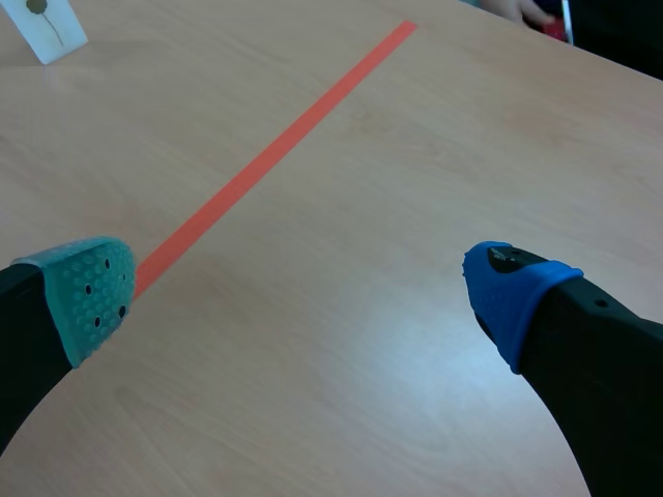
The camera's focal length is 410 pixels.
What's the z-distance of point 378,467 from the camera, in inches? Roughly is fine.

The depth of point 378,467 is 10 in.

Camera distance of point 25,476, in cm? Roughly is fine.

From where the picture was taken, point 25,476 is about 24 cm away.

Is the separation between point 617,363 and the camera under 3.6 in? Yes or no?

Yes

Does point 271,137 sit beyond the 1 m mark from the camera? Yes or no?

No

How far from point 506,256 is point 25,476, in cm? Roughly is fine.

Between point 25,476 and point 506,256, the distance is 31 cm.

